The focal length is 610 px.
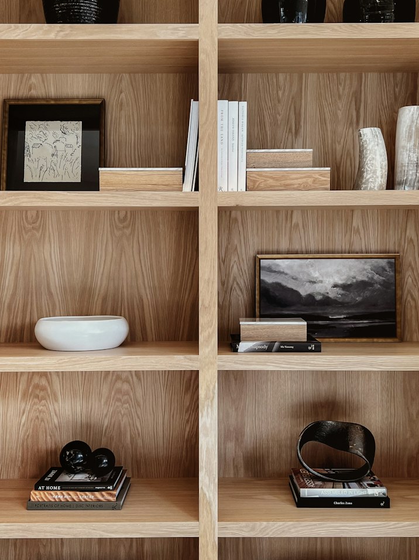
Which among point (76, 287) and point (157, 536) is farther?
point (76, 287)

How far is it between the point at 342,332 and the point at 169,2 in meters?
1.16

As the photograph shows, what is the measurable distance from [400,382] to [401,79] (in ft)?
3.12

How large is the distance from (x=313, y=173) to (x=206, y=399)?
0.67m

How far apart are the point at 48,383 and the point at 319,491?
2.91 feet

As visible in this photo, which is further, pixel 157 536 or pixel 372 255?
pixel 372 255

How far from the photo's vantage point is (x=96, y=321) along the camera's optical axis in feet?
5.54

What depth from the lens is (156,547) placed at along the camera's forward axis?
6.21ft

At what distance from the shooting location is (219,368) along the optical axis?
5.23 feet

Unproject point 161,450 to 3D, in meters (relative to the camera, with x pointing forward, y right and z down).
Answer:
(1.91, -0.15, 0.54)

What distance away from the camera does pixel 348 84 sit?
193 cm

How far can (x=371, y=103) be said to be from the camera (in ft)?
6.32

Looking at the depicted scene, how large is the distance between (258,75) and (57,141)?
655mm

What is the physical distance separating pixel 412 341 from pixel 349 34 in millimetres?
931

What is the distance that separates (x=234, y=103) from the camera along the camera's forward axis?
1674 mm

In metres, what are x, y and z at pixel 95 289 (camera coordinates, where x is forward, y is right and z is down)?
(1.92, -0.36, 0.03)

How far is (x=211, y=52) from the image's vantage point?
157 centimetres

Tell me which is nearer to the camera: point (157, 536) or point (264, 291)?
point (157, 536)

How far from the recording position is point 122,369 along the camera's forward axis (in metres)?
1.57

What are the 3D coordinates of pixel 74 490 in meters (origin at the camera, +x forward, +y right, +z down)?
(1.66, -0.37, 0.58)

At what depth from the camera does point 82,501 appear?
165cm
